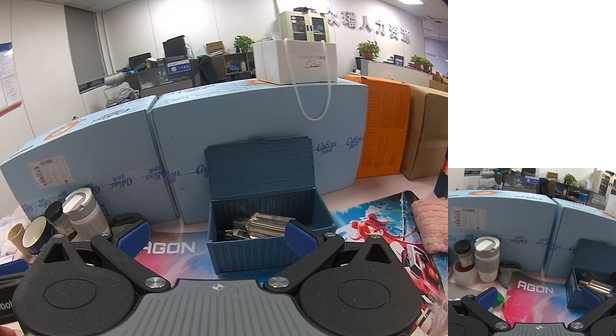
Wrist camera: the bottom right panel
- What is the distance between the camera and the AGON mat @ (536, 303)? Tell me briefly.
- It's about 393 mm away.
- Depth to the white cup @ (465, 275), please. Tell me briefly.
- Roughly 383 mm.
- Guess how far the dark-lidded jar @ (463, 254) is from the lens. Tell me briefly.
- Approximately 363 mm.
